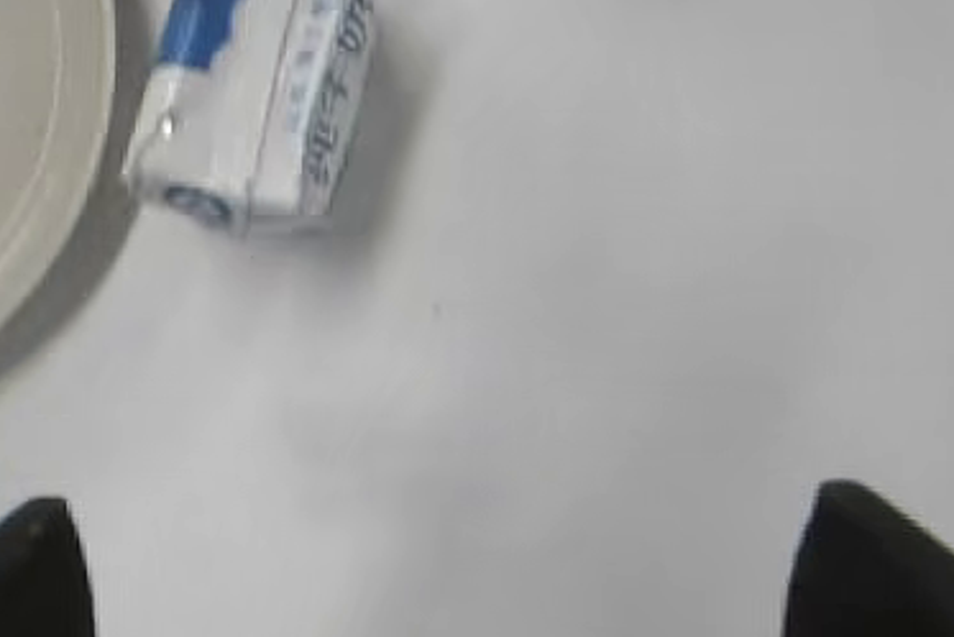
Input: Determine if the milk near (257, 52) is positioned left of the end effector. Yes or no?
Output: Yes.
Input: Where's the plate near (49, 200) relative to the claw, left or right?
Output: It's left for the plate near (49, 200).
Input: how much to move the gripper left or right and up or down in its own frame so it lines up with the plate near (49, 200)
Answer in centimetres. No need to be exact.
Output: It's 10 cm to the left and 3 cm down in the gripper's frame.
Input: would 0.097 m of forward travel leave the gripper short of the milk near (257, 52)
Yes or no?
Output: Yes.
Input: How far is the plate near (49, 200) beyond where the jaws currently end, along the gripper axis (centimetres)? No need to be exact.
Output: About 21 cm along the axis.
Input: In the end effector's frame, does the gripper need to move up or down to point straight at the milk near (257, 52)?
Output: For pointing at the milk near (257, 52), the required vertical shift in the gripper's own frame is up.
